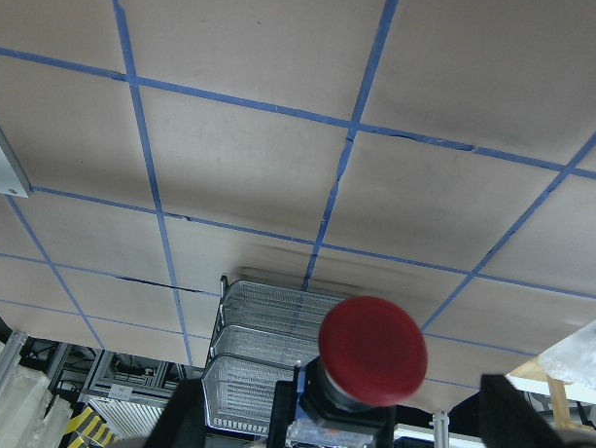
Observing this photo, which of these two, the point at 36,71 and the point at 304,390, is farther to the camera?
the point at 36,71

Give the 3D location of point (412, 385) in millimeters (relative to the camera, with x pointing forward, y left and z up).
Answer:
(184, -47, -66)

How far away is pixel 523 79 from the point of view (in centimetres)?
40.6

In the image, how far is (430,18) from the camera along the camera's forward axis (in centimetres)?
37.5

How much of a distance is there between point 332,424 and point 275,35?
13.09 inches

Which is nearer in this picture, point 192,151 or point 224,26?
point 224,26

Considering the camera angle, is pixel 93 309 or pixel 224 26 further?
pixel 93 309

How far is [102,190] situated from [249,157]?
0.802ft

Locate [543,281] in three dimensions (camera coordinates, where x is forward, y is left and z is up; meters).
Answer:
(0.662, -0.365, -0.086)

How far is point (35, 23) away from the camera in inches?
17.30

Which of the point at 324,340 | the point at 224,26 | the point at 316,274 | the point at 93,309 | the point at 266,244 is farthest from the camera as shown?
the point at 93,309

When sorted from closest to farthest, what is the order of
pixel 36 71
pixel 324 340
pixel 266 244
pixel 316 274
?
pixel 324 340 < pixel 36 71 < pixel 266 244 < pixel 316 274

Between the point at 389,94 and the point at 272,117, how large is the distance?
12.7 cm

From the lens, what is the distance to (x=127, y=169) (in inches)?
23.63

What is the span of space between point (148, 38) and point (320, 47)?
6.58 inches

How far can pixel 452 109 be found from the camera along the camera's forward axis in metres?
0.445

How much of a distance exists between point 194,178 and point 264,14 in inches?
10.16

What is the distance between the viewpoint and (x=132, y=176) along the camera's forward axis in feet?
2.003

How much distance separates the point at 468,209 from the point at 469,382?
25.04 inches

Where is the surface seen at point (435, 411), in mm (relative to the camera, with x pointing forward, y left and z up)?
(1246, -381, -521)

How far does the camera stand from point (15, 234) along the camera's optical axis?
80.0cm

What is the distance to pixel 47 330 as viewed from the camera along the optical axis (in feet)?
3.924

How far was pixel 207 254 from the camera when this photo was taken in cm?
74.8
